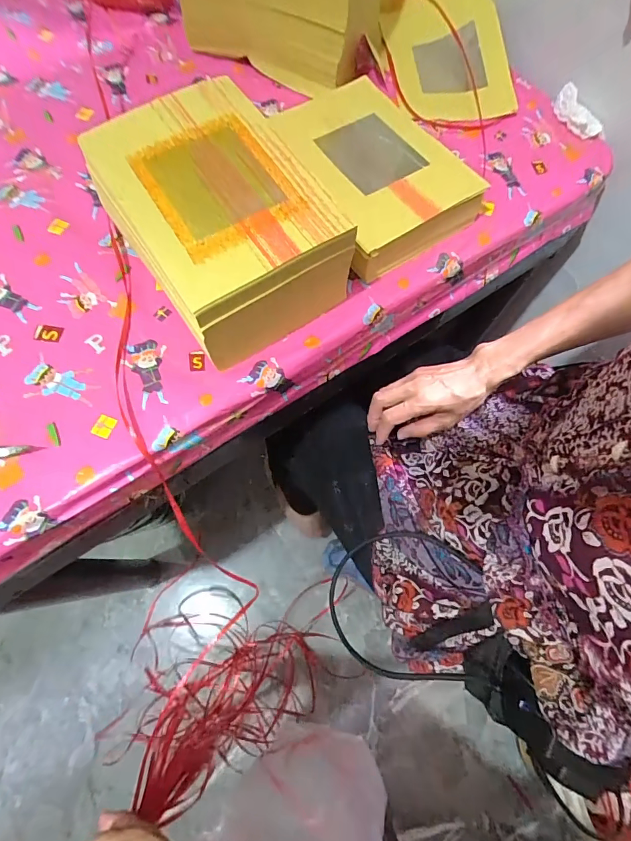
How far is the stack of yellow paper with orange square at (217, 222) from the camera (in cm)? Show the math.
Edges: (146, 103), (305, 325)
Physical size ≈ 27.9 cm
Size in pixels = sqrt((305 - 146)^2 + (325 - 103)^2) = 273 px
Focal length ≈ 410 px
Distance = focal length * physical size / size in pixels = 410 * 27.9 / 273 = 41.9 cm
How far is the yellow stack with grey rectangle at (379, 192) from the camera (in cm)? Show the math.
Edges: (341, 87), (430, 247)
Physical size ≈ 22.1 cm
Size in pixels = sqrt((430 - 341)^2 + (247 - 87)^2) = 183 px
Distance = focal length * physical size / size in pixels = 410 * 22.1 / 183 = 49.5 cm
